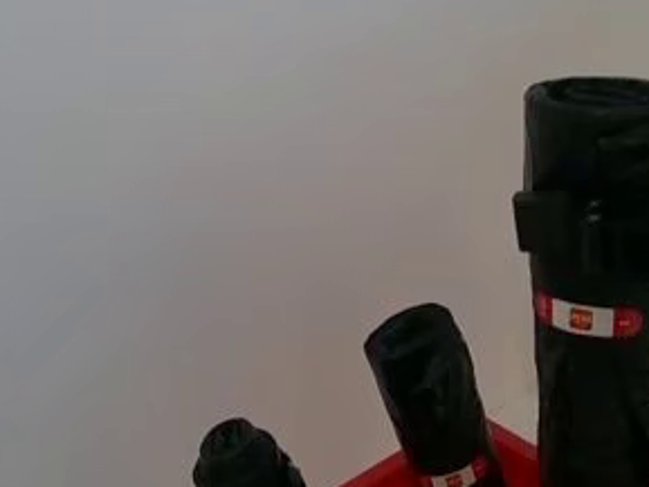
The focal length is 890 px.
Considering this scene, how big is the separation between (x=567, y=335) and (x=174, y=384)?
29.6 cm

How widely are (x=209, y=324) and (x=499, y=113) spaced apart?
234 mm

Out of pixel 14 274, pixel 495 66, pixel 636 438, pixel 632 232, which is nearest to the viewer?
pixel 632 232

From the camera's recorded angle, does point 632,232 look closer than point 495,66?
Yes

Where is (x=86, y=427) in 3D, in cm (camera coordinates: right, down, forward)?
(-13.2, 10.3, 50.6)

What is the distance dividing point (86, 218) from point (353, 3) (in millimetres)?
199

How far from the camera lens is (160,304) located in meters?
0.512

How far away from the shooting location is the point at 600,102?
0.848 feet

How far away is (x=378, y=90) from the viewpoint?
1.785 ft

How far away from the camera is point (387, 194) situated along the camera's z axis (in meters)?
0.559

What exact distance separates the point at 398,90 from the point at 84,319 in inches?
9.05

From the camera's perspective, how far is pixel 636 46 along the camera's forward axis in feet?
2.034

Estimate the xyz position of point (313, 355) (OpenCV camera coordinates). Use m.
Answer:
(-0.006, 0.070, 0.558)

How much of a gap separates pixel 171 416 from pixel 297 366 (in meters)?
0.082

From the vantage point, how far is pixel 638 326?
0.909 feet

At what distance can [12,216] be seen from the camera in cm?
47.2

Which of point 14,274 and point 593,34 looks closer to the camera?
point 14,274

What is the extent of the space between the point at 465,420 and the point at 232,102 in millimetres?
226

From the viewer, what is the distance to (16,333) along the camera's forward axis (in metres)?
0.482

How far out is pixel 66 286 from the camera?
48.9 centimetres

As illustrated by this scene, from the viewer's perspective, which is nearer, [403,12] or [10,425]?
[10,425]

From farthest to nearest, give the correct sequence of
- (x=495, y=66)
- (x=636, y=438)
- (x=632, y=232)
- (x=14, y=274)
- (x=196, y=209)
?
(x=495, y=66), (x=196, y=209), (x=14, y=274), (x=636, y=438), (x=632, y=232)

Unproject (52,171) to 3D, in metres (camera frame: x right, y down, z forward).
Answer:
(-0.141, -0.038, 0.477)
